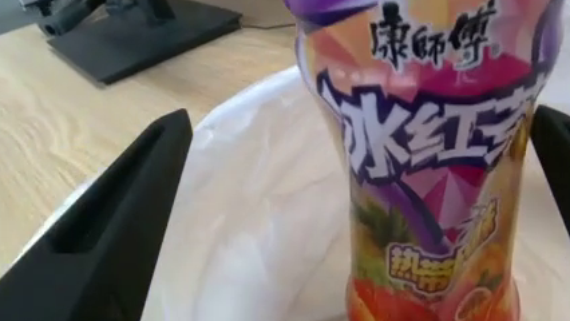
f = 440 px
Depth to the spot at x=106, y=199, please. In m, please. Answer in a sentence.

From the viewpoint of this photo, the spot at x=106, y=199 is 0.092 metres away.

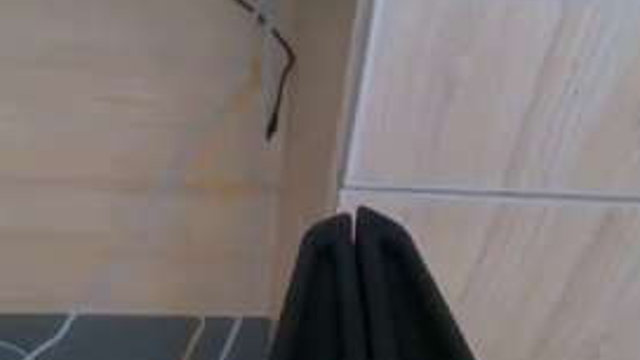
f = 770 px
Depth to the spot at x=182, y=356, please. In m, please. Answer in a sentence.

From the viewpoint of this photo, the spot at x=182, y=356 is 1.229 metres away.

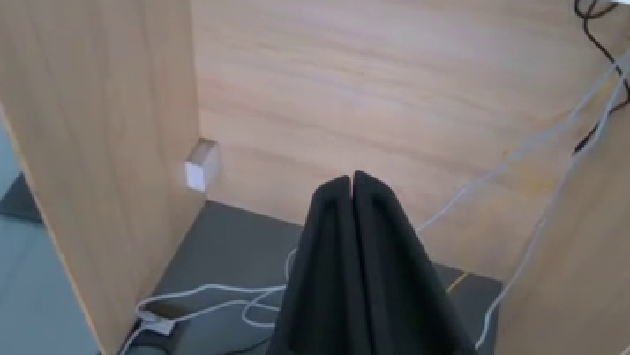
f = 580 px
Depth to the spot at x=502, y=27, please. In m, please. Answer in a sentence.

From the viewpoint of this photo, the spot at x=502, y=27 is 0.919 metres away.

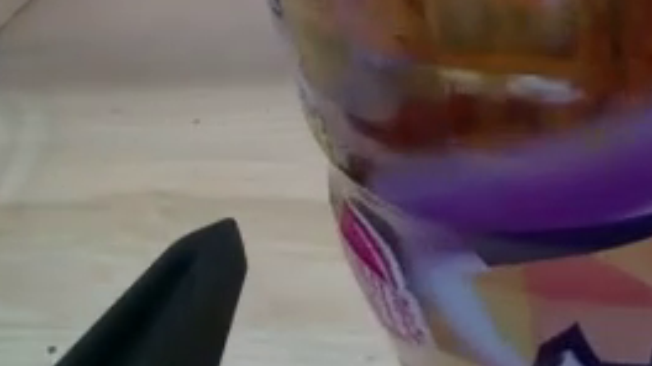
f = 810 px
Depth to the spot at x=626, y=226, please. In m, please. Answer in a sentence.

From the viewpoint of this photo, the spot at x=626, y=226 is 0.064 metres away.

